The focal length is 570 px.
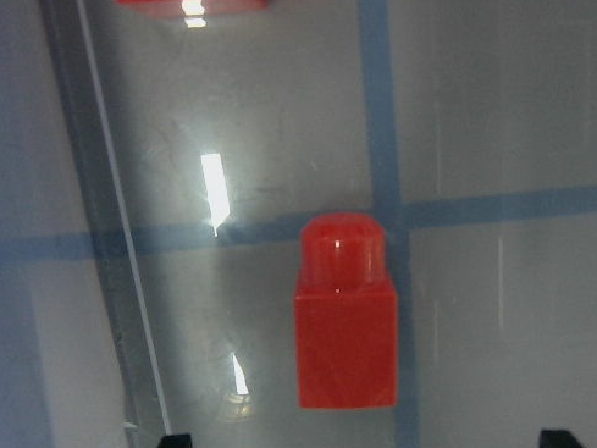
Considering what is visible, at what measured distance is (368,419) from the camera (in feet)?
0.715

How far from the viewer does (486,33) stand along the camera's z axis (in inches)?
7.32

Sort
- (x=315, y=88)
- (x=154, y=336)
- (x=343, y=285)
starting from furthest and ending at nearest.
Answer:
(x=154, y=336)
(x=315, y=88)
(x=343, y=285)

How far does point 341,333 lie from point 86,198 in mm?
102

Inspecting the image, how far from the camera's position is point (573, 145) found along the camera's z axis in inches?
7.60

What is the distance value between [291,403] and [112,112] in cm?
12.4

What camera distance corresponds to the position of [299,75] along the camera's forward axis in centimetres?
19.0

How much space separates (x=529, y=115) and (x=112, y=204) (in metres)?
0.147

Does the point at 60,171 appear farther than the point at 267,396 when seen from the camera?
No

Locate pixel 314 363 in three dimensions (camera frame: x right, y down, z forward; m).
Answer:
(0.005, 0.042, 0.170)

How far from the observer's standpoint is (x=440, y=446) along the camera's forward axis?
22.0cm

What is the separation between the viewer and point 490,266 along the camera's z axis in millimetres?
203

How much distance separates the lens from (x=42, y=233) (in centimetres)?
18.1

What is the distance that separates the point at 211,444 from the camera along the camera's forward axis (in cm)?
22.2

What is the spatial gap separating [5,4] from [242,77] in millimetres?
73

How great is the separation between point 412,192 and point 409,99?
32 mm

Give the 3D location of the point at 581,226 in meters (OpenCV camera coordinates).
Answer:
(0.101, 0.001, 0.199)

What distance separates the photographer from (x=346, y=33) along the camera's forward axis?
7.37 inches

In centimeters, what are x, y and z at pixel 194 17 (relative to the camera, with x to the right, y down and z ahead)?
(-3.4, -6.7, 18.7)

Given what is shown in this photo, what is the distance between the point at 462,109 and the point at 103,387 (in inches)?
6.37

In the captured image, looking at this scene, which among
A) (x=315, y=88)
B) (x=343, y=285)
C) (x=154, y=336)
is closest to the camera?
(x=343, y=285)
